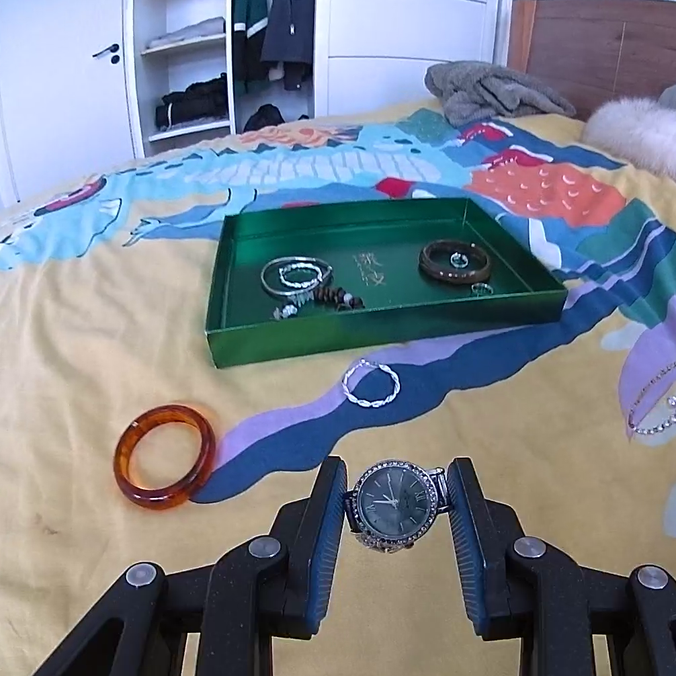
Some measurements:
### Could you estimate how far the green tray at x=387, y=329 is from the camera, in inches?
12.3 inches

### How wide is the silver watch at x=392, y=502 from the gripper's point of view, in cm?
2.5 centimetres

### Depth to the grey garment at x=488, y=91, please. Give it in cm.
77.6 centimetres

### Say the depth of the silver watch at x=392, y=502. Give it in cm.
10.8 centimetres

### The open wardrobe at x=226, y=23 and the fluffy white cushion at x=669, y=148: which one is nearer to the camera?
the fluffy white cushion

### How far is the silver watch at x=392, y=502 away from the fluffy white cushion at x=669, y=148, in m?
0.617 metres

